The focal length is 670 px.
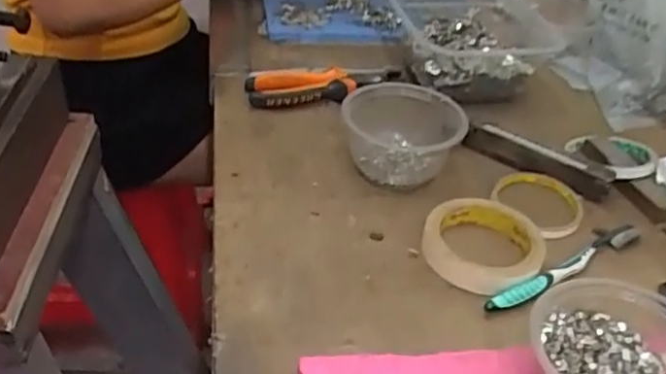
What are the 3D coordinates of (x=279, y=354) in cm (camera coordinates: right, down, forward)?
(-3.8, 11.7, 46.5)

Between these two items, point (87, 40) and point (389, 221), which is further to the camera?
point (87, 40)

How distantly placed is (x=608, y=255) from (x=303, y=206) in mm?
266

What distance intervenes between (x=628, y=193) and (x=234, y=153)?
14.87 inches

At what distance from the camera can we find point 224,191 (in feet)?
1.931

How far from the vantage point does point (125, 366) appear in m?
1.041

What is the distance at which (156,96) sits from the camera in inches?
38.07

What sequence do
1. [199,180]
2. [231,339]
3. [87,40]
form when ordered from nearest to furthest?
[231,339], [87,40], [199,180]

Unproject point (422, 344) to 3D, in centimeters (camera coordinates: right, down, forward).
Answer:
(6.4, 11.2, 47.5)

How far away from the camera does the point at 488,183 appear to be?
632 mm

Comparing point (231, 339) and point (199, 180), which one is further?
point (199, 180)

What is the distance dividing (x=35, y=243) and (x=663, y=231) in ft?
1.842

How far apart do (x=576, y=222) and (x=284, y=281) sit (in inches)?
10.71

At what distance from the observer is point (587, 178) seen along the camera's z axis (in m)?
0.632

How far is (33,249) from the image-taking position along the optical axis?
56.9cm

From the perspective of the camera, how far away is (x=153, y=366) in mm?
992

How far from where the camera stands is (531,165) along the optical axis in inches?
25.81

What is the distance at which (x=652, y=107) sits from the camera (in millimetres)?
773

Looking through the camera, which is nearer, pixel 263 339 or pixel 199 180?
pixel 263 339

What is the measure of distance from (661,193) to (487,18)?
1.111 feet

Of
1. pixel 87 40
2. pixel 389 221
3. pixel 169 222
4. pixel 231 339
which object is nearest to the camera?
pixel 231 339

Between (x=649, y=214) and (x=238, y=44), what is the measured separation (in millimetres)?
521

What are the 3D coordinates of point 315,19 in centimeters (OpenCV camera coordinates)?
(-2.3, -21.7, 86.3)
